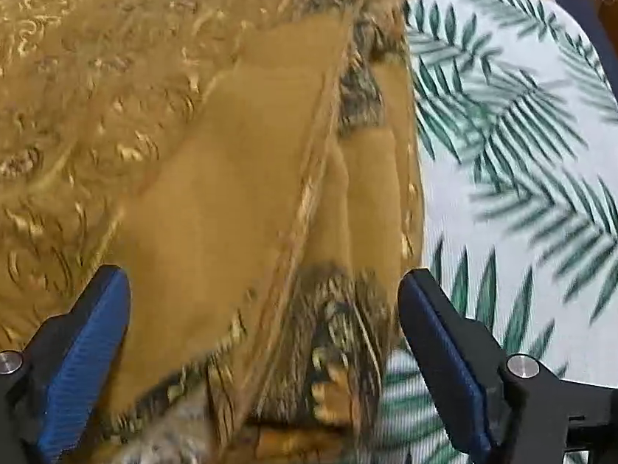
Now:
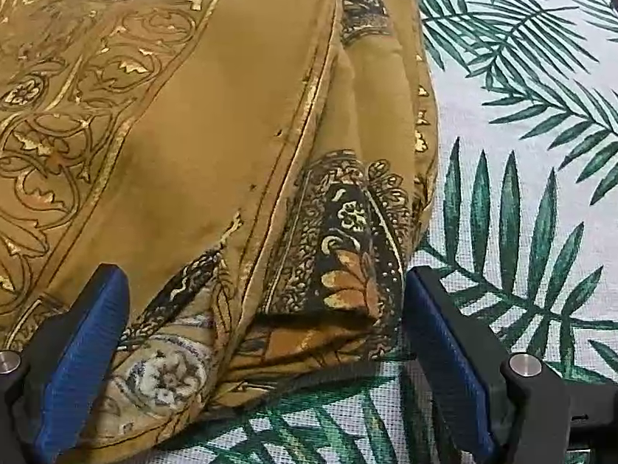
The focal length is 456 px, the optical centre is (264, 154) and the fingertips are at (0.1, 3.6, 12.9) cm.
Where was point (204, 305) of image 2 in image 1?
[200, 402]
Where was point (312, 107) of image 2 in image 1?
[307, 212]
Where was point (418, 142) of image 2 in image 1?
[404, 247]
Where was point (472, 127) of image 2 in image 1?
[457, 224]
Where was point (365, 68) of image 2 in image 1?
[359, 169]
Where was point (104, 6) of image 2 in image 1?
[101, 75]
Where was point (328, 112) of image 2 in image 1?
[321, 216]
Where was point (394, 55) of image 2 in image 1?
[388, 154]
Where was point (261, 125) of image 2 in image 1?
[257, 228]
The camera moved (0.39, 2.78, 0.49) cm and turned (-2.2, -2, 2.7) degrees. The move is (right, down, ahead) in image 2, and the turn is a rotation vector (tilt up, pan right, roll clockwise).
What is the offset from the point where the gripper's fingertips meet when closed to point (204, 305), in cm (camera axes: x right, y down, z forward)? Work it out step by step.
Match in image 1: (200, 402)
Lens distortion: too large to triangulate
Estimated depth ≈ 10.6 cm
Right of the camera ≈ -1.5 cm
Down from the camera ≈ 3.7 cm
From the fingertips = (right, down, depth) − fingertips = (-1.5, 3.7, 10.6) − (0.1, 3.6, 12.9) = (-1.6, 0.1, -2.3) cm
Would closing now pinch that exact spot? yes
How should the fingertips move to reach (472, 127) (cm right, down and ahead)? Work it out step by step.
Match in image 1: (457, 224)
Lens distortion: too large to triangulate
Estimated depth ≈ 16.0 cm
Right of the camera ≈ 7.9 cm
Down from the camera ≈ -1.0 cm
From the fingertips = (right, down, depth) − fingertips = (7.9, -1.0, 16.0) − (0.1, 3.6, 12.9) = (7.8, -4.6, 3.1) cm
Would closing now pinch that exact spot? no
